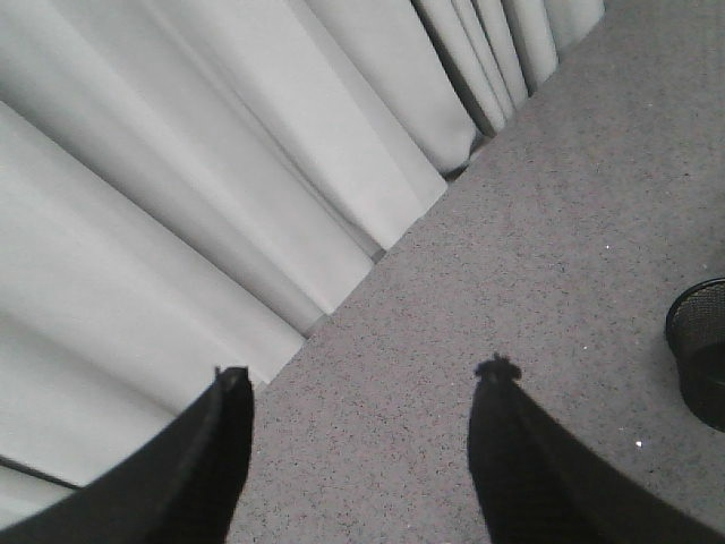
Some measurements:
<question>Does the camera see the point at (28, 470) at a greater distance than the point at (684, 508)?</question>
<answer>yes</answer>
<question>Find which of the point at (88, 33) and the point at (637, 70) lies farther from the camera.</question>
<answer>the point at (637, 70)</answer>
<question>At what distance from the camera does the point at (322, 90) appear?</question>
<answer>57.7 centimeters</answer>
<question>am i right that the point at (230, 324) is further from camera than the point at (573, 57)</question>
<answer>no</answer>
<question>Based on this photo, what's the distance between the point at (684, 508) and the point at (230, 324)?</question>
<answer>44.3 centimeters</answer>
